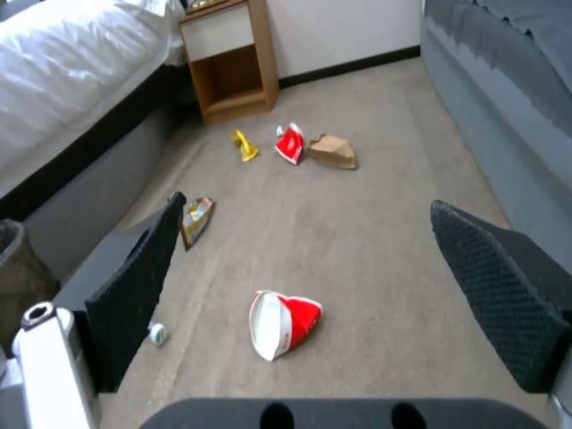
how far away is the crushed paper cup at (281, 322) from the camera in this shot

about 52.7 cm

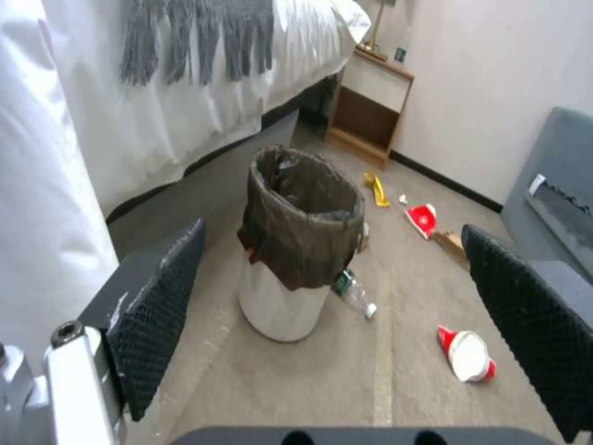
how far away is the trash can at (297, 241) from the camera in this shot

about 53.7 cm

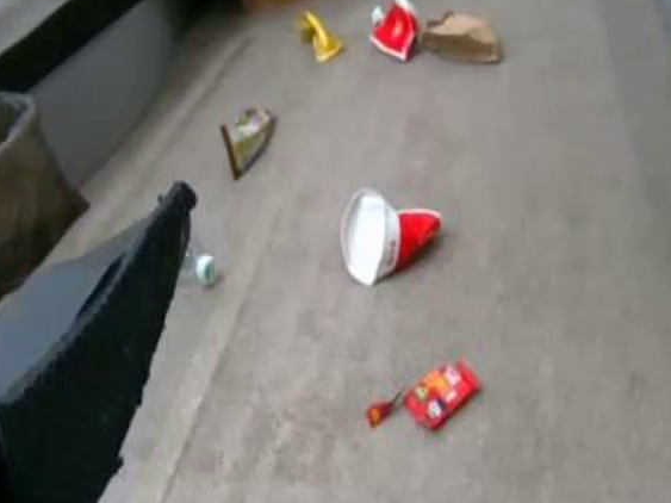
how far away is the point at (402, 94) from the camera in this shot

about 118.4 cm

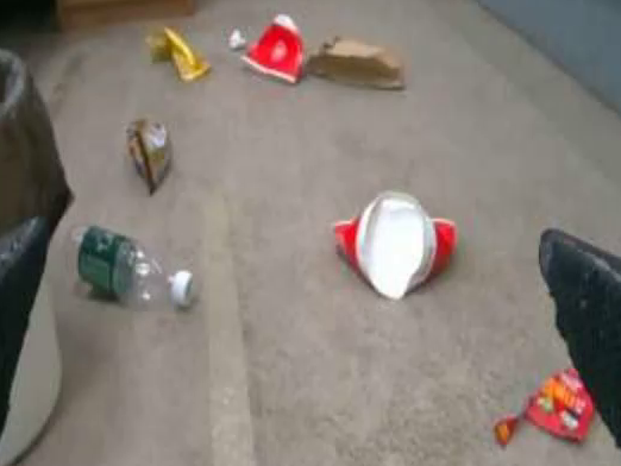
how far away is the point at (477, 438) from the camera in this shot

about 56.6 cm

